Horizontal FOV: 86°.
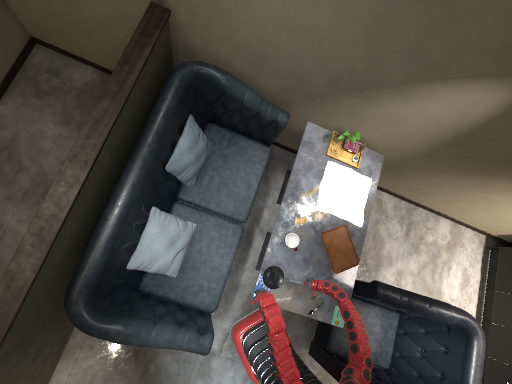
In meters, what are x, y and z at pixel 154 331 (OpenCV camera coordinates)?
(-0.570, 0.784, 1.537)

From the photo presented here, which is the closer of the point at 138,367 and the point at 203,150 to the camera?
the point at 203,150

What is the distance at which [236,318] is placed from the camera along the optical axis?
2.507m

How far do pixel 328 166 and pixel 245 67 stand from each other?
95.5 cm

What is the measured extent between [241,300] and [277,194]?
3.530ft

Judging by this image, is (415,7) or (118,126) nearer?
(415,7)

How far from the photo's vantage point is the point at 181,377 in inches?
91.51

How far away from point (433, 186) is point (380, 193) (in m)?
0.564

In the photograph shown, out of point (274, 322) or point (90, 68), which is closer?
point (274, 322)

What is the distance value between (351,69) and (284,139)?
1.167 m

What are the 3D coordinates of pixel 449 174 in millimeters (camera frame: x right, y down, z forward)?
(1637, -148, 2314)

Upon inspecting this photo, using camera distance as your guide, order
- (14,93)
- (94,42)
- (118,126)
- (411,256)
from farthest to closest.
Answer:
(411,256)
(14,93)
(94,42)
(118,126)

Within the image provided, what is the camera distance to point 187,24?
1.671 meters

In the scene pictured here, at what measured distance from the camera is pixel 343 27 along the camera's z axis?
1.348 metres

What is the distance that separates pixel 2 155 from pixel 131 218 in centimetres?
159.3

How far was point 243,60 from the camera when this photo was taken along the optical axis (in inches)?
71.33

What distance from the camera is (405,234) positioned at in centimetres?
308.2

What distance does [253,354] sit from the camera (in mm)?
2149

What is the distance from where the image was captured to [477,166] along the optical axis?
2.075 meters

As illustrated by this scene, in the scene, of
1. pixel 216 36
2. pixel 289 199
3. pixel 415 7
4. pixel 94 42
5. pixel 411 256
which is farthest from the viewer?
pixel 411 256

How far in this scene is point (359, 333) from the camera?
147.7cm

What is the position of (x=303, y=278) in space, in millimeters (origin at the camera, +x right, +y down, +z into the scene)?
(339, 618, 1954)

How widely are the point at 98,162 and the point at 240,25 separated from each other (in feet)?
3.570
